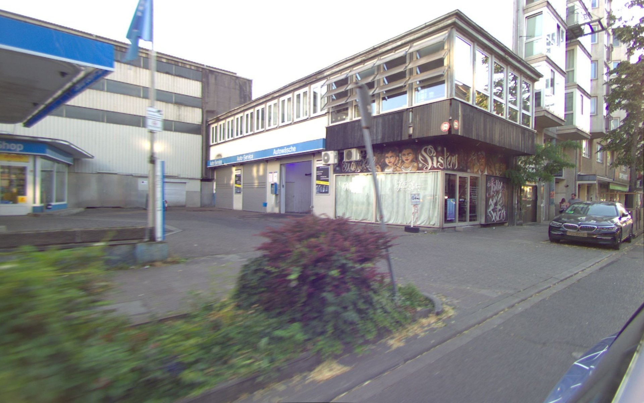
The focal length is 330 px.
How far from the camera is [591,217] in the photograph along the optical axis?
10675 mm

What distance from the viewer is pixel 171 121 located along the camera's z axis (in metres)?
25.6

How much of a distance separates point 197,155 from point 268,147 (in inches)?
365

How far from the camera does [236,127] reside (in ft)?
78.6

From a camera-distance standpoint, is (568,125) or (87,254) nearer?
(87,254)

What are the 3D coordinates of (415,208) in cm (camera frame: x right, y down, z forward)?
(384, 41, 1307)

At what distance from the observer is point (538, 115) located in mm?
17950

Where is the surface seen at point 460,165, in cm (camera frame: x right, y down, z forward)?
(594, -130, 1388)

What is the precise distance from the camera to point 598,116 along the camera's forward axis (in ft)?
85.0

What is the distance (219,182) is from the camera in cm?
2714

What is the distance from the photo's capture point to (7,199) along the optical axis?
16614 millimetres

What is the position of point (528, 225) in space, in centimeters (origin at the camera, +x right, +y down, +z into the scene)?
(1042, 133, 1646)

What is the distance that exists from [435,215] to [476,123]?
368 cm

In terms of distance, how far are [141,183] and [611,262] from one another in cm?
2590

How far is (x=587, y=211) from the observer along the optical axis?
11763mm

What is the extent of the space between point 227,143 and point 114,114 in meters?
7.78

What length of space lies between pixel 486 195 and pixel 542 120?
7.64 meters

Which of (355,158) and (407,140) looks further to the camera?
(355,158)

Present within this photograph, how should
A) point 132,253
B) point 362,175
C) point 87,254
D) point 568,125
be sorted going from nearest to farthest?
point 87,254 → point 132,253 → point 362,175 → point 568,125

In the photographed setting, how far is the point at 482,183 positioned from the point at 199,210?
17.1 metres

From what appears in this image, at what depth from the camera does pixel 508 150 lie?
16.4 m

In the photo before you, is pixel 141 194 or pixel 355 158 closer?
pixel 355 158

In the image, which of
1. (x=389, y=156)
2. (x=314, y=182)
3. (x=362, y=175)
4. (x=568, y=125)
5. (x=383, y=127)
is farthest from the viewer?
(x=568, y=125)
